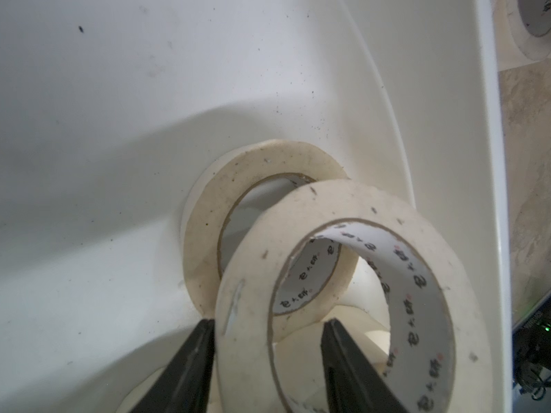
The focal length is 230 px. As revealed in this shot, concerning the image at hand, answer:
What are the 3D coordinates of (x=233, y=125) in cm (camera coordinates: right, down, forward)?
(-2.6, -4.7, 14.1)

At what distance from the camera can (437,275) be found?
9.3 centimetres

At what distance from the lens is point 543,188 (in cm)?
32.2

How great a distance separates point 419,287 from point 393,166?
0.260ft

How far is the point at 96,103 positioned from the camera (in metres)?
0.113

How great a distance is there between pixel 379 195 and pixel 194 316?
13.3 cm

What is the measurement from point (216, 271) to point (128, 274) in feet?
0.189

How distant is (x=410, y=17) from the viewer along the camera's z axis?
0.358 feet

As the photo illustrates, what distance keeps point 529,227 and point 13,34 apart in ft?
1.725

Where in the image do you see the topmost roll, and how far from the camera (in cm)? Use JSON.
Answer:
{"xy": [247, 272], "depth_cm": 8.0}

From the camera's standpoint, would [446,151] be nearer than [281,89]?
Yes

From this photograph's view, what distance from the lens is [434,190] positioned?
138 millimetres

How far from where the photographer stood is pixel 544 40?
0.205m

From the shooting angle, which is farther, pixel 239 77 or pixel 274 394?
pixel 239 77

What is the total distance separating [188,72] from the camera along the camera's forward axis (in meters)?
0.127

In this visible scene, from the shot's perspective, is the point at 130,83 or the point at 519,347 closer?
the point at 130,83

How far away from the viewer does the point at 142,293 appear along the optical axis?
138mm

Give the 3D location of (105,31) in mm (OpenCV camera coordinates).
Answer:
(-83, -80, 109)
